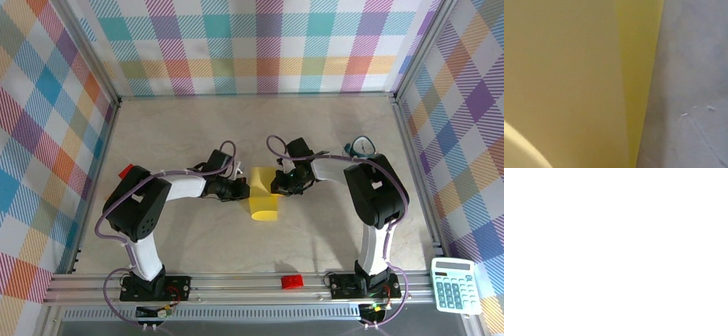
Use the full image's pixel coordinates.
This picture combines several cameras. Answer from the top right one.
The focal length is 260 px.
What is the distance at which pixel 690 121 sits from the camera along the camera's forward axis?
2.48 inches

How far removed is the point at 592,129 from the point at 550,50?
2.7cm

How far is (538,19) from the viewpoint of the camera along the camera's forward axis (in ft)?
0.248

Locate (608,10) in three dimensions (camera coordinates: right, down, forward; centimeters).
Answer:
(-0.2, -1.7, 6.4)

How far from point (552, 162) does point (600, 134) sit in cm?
2.7

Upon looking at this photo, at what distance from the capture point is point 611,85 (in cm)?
7.0

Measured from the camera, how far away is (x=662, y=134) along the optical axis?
0.067 m

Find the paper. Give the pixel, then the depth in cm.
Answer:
[541, 47], 7.8 cm

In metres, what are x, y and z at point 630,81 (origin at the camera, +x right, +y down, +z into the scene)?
(0.003, 0.000, 0.067)

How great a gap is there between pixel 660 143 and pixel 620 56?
24 millimetres

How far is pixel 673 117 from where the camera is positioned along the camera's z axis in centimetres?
6.5

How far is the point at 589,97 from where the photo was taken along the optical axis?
7.4cm

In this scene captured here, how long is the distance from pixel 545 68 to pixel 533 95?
0.012m

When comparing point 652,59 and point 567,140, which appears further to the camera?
point 567,140

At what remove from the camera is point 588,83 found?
73mm

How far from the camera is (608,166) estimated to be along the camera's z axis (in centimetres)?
7.8
